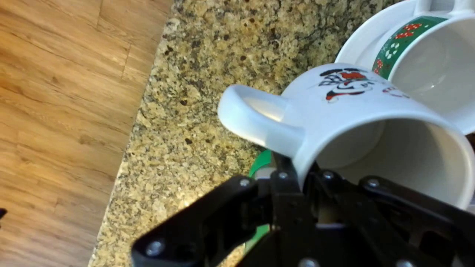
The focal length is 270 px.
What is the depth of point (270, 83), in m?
0.355
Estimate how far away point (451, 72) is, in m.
0.295
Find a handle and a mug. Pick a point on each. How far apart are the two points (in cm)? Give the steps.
Handle: pixel (251, 108), depth ≈ 14.8 cm
Mug: pixel (342, 121), depth ≈ 13.0 cm
Difference across the image ≈ 4.3 cm
Depth difference = 14.8 - 13.0 = 1.8 cm
Distance = √(difference across the image² + depth difference²) = √(4.3² + 1.8²) = 4.7 cm
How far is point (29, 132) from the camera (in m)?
1.405
